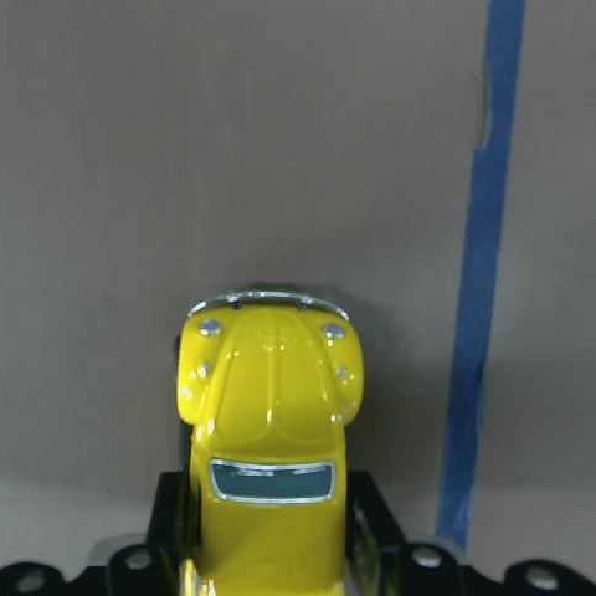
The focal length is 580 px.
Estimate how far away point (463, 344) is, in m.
0.166
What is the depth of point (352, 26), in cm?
15.4
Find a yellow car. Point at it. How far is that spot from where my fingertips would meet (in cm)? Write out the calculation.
Where the fingertips would meet: at (264, 506), depth: about 16.0 cm
Yellow car: at (270, 365), depth: about 13.6 cm
Ahead = object depth - fingertip depth = 13.6 - 16.0 = -2.4 cm
Right of the fingertips: about 0.0 cm
Down from the fingertips: about -4.2 cm
Distance = sqrt(ahead^2 + right^2 + down^2) = sqrt((-2.4)^2 + 0.0^2 + (-4.2)^2) = 4.8 cm
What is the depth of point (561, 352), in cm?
16.8
